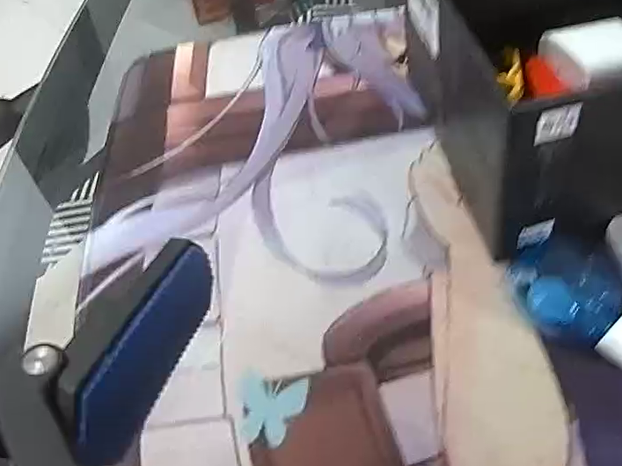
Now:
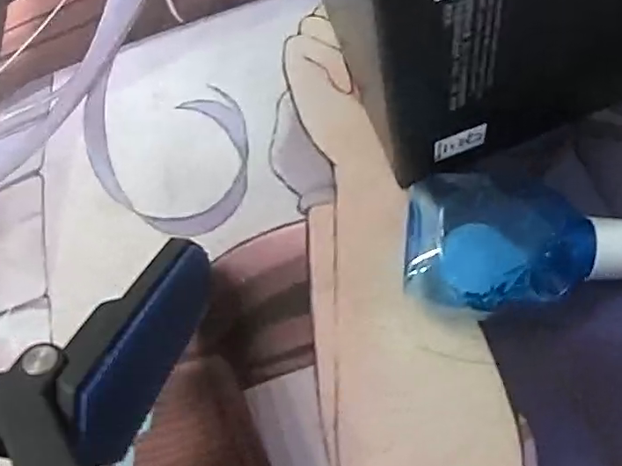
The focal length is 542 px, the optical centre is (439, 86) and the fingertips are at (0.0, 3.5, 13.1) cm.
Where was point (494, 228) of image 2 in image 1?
[558, 280]
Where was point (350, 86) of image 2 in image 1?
[458, 198]
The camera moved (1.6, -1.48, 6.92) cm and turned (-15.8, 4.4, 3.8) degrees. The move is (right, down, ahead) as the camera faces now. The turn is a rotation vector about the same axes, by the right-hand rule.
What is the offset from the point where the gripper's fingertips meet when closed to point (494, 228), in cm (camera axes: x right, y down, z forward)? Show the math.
Same point in image 1: (558, 280)
Lens distortion: too large to triangulate
Estimated depth ≈ 10.3 cm
Right of the camera = (x - centre x) * depth / focal length = (494 - 439) * 10.3 / 542 = 1.0 cm
Down from the camera = (y - centre y) * depth / focal length = (228 - 86) * 10.3 / 542 = 2.7 cm
From the fingertips = (right, down, depth) - fingertips = (1.0, 2.7, 10.3) - (0.0, 3.5, 13.1) = (1.0, -0.8, -2.8) cm
Is that point where the fingertips would close? maybe
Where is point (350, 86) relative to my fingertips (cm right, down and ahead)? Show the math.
Same point in image 1: (458, 198)
Lens distortion: small
Without the rotation = (458, 198) rotated by (15.8, -4.4, -3.8) degrees = (418, 47)
Shift in x = 418 - 350 = 68 px
Pixels from centre = 418 - 439 = -21 px
Depth = (focal length * move right - pixels from centre * move ahead) / shift = (542 * 1.6 - (-21) * 6.92) / 68 = (867.2 - (-145.32)) / 68 = 1012.52 / 68 = 14.9 cm
Right of the camera = (x - centre x) * depth / focal length = (350 - 439) * 14.9 / 542 = -2.4 cm
Down from the camera = (y - centre y) * depth / focal length = (86 - 86) * 14.9 / 542 = 0.0 cm
From the fingertips = (right, down, depth) - fingertips = (-2.4, 0.0, 14.9) - (0.0, 3.5, 13.1) = (-2.4, -3.5, 1.8) cm
Is that point where the fingertips would close? no
